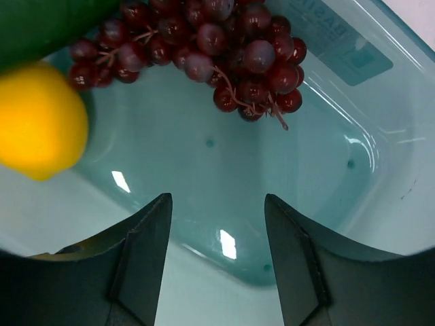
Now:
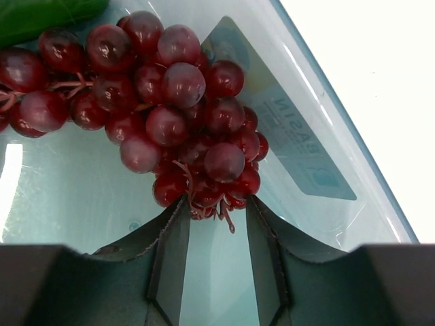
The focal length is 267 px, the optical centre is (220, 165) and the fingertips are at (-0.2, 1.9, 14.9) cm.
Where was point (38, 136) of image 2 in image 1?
[132, 80]
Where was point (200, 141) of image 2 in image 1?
[241, 47]
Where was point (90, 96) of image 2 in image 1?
[158, 37]
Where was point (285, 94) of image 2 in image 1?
out of view
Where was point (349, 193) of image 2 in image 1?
[385, 62]
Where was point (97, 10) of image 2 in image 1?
out of view
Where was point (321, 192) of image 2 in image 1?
[363, 76]
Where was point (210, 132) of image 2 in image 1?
[247, 37]
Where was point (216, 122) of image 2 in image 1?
[248, 26]
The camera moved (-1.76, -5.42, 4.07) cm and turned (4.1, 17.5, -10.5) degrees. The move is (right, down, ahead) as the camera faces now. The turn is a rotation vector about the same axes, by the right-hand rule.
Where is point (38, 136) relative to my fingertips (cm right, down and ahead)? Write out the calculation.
Match in image 1: (132, 80)
Lens distortion: small
Corrected for the turn = (132, 80) rotated by (-4.1, -17.5, 10.5) degrees = (51, 65)
Parallax in y = 65 - 136 = -71 px
Pixels from centre = 65 - 165 = -100 px
Depth = (focal length * move down - pixels from centre * move ahead) / parallax = (267 * (-5.42) - (-100) * 4.07) / (-71) = (-1447.14 - (-407)) / (-71) = -1040.14 / (-71) = 14.6 cm
Right of the camera = (x - centre x) * depth / focal length = (38 - 220) * 14.6 / 267 = -10.0 cm
Down from the camera = (y - centre y) * depth / focal length = (136 - 165) * 14.6 / 267 = -1.6 cm
Offset = (right, down, depth) - fingertips = (-10.0, -1.6, 14.6) - (-0.2, 1.9, 14.9) = (-9.8, -3.5, -0.3) cm
Between the fingers? no
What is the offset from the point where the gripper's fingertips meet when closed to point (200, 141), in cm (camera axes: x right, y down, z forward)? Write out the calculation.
Match in image 1: (241, 47)
Lens distortion: small
Corrected for the turn = (241, 47) rotated by (-4.1, -17.5, 10.5) degrees = (179, 66)
Parallax in y = 66 - 141 = -75 px
Pixels from centre = 66 - 165 = -99 px
Depth = (focal length * move down - pixels from centre * move ahead) / parallax = (267 * (-5.42) - (-99) * 4.07) / (-75) = (-1447.14 - (-402.93)) / (-75) = -1044.21 / (-75) = 13.9 cm
Right of the camera = (x - centre x) * depth / focal length = (200 - 220) * 13.9 / 267 = -1.0 cm
Down from the camera = (y - centre y) * depth / focal length = (141 - 165) * 13.9 / 267 = -1.2 cm
Offset = (right, down, depth) - fingertips = (-1.0, -1.2, 13.9) - (-0.2, 1.9, 14.9) = (-0.8, -3.1, -1.0) cm
Between the fingers? no
